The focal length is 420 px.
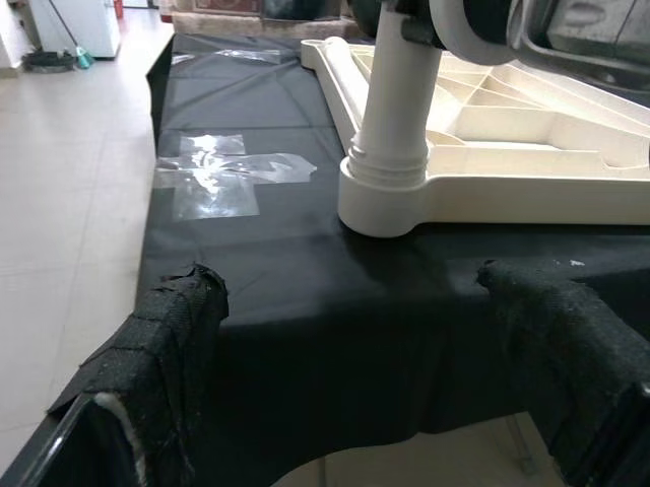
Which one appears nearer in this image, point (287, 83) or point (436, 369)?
point (436, 369)

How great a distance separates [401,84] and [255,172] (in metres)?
0.15

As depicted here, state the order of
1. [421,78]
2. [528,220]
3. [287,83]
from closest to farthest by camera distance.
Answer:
[421,78]
[528,220]
[287,83]

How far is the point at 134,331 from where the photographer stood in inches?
2.73

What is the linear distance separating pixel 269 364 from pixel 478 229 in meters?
0.17

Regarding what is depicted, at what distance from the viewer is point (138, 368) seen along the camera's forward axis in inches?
2.45

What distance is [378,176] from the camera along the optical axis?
0.24m

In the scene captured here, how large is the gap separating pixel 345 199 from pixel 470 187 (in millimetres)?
81

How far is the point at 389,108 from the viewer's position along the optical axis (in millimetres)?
224

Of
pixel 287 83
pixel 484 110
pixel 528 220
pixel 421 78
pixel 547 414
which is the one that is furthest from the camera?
pixel 287 83

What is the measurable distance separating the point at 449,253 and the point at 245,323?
0.13 m

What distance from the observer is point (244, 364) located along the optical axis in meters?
0.20

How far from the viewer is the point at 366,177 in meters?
0.25

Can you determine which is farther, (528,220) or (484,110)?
(484,110)

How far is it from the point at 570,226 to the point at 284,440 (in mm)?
242

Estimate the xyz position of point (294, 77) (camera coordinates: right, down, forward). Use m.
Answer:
(-0.050, -0.230, 0.587)

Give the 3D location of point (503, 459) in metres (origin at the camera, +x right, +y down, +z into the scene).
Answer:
(0.350, 0.443, 0.818)

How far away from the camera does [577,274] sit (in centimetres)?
24.6

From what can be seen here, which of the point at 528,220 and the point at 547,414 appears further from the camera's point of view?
the point at 528,220

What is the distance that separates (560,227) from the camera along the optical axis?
0.29 m

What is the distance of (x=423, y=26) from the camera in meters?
0.19

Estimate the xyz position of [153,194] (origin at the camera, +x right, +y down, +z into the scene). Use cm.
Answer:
(-12.5, -3.2, 29.3)

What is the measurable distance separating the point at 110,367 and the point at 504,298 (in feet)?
0.26
